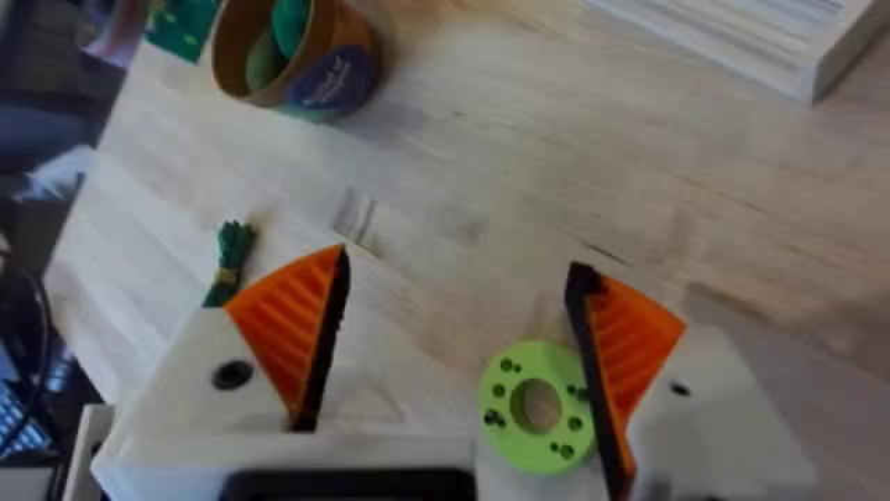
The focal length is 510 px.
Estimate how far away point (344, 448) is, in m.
0.114
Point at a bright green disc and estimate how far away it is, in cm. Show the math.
Location: (545, 452)
Opposite edges: (522, 342), (546, 474)
Apparent size = √((546 − 522)² + (474 − 342)²) = 134 px
Physical size ≈ 8.6 cm
Depth = focal length × physical size / apparent size = 510 × 8.6 / 134 = 32.7 cm
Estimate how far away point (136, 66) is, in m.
0.789
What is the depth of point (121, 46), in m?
0.869
